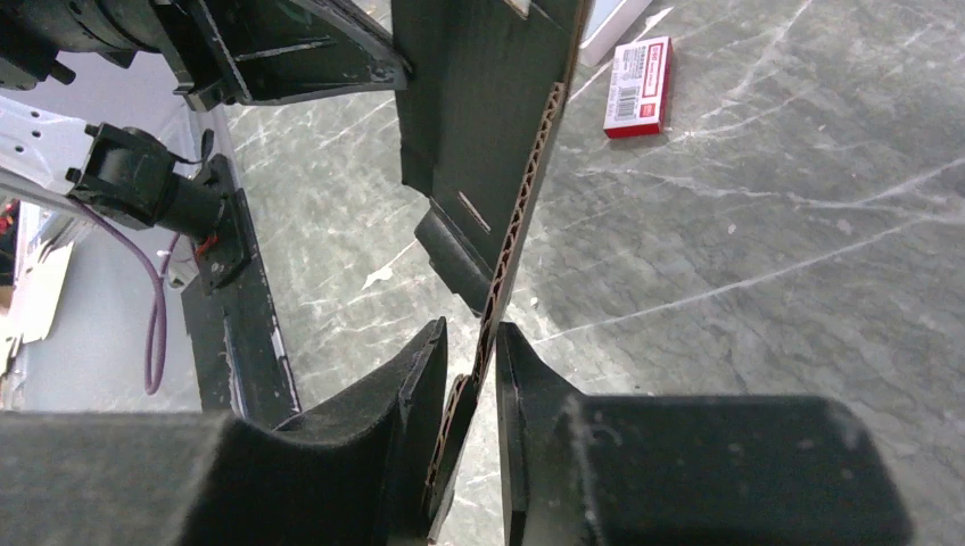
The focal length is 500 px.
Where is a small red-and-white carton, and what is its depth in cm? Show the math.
Pixel: (641, 59)
Opposite edges: (611, 83), (667, 91)
Size in pixels = √((667 − 611)² + (91 − 83)²) = 57 px
Real size ≈ 4.0 cm
Distance from the camera = focal length × real size / size in pixels = 500 × 4.0 / 57 = 35.1 cm
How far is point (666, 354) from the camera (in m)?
0.29
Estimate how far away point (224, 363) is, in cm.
49.3
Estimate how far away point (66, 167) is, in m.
0.44
